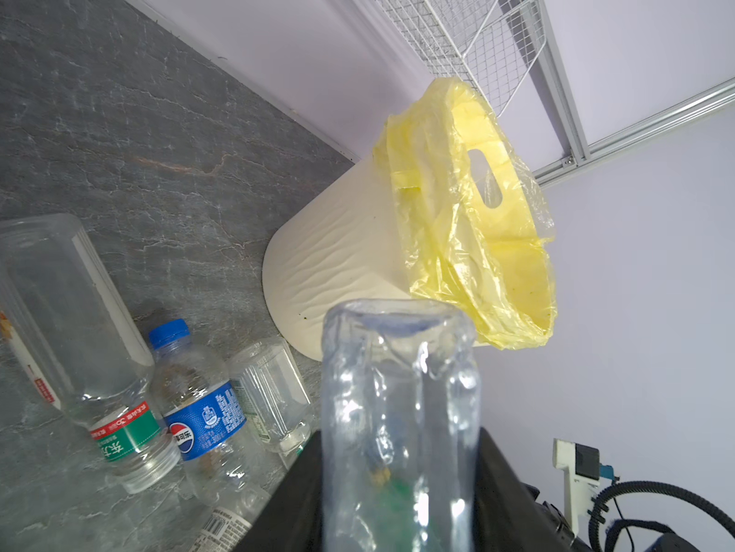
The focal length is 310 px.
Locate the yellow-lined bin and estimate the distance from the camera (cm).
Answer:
(342,249), 31.3 cm

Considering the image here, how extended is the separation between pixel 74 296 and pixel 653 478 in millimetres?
866

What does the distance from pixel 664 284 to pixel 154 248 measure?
0.849m

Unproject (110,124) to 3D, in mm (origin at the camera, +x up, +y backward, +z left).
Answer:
(149, -349, 269)

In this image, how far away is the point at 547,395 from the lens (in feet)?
2.201

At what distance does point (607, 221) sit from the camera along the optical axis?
2.145 ft

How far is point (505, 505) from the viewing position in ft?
0.196

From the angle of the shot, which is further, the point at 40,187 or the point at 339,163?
the point at 339,163

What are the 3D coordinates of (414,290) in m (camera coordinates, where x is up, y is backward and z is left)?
(-0.011, -0.241, -0.038)

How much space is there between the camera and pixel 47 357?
0.753 feet

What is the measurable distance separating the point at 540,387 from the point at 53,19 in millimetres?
927

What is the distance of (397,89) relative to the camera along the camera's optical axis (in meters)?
0.562

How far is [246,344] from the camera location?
391 millimetres

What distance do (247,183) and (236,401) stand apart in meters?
0.276

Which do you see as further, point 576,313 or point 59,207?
point 576,313

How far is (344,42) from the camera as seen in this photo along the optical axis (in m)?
0.485

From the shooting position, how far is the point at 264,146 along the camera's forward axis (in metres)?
0.493

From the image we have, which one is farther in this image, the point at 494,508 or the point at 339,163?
the point at 339,163
